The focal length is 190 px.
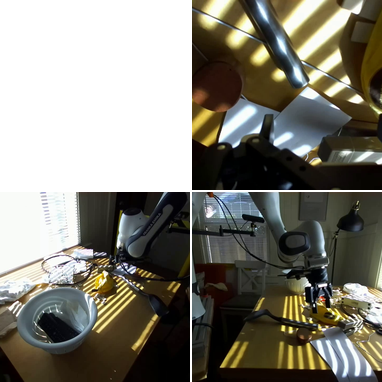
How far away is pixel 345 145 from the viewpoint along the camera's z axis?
224mm

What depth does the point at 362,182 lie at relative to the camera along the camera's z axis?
84 mm

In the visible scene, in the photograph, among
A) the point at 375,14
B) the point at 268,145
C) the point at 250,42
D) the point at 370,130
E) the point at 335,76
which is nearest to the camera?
the point at 268,145

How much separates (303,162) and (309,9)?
0.477ft

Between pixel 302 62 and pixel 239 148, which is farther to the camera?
pixel 302 62

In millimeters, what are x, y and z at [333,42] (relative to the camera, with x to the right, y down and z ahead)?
(48, -54, 199)

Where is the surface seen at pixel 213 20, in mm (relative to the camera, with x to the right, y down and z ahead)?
(-71, -72, 191)

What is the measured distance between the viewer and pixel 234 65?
200mm

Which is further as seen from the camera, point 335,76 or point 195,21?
point 335,76

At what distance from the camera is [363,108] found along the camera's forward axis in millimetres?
248

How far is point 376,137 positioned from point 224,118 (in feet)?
0.673

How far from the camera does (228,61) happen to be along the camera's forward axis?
0.199 m

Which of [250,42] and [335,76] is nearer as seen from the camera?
[250,42]

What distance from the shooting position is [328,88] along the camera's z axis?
0.232m

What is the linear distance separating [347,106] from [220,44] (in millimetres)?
168

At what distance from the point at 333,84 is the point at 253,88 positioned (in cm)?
9.6

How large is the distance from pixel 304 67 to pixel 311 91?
0.106ft

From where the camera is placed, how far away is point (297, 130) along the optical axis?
0.273 metres

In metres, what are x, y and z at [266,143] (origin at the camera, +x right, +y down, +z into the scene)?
(-0.011, 0.028, 0.111)

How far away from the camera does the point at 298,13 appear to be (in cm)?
18.4

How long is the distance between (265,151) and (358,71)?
157mm

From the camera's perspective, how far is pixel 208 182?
0.272 ft

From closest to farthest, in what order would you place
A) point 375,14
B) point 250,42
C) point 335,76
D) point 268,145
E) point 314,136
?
point 268,145 → point 375,14 → point 250,42 → point 335,76 → point 314,136
